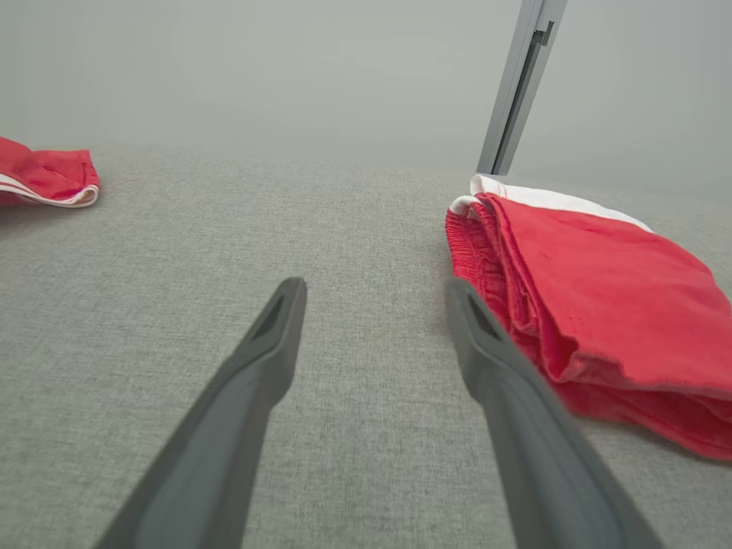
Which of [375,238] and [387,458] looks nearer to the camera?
[387,458]

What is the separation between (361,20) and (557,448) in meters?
0.658

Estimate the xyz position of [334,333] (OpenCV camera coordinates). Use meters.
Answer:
(-0.017, 0.032, 0.201)

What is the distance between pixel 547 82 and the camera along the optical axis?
59.7cm

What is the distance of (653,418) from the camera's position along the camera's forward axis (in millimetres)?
158

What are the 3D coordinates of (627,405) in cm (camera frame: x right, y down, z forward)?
(11.9, 6.0, 16.0)

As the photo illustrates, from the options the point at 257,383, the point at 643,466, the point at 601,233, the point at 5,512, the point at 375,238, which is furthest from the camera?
the point at 375,238

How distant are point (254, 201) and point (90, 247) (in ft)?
0.374

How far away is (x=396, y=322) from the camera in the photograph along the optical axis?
0.209 m

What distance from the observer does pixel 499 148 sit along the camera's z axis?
69.8 centimetres

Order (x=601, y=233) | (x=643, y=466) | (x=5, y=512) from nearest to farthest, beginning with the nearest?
1. (x=5, y=512)
2. (x=643, y=466)
3. (x=601, y=233)

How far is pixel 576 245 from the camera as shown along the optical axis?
21.0 centimetres

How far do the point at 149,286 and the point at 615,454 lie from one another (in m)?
0.257

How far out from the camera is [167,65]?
24.46 inches

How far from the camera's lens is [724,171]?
65.1cm

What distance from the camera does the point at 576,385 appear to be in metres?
0.166

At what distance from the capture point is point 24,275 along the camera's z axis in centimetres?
22.2

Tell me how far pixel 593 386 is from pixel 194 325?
0.200m

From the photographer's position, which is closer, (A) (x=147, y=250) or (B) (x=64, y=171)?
(A) (x=147, y=250)

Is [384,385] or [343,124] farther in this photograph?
[343,124]

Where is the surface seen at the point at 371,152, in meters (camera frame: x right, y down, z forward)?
(0.011, -0.227, 0.685)

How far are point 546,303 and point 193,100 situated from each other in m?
0.701

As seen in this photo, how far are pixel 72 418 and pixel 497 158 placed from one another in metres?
0.728
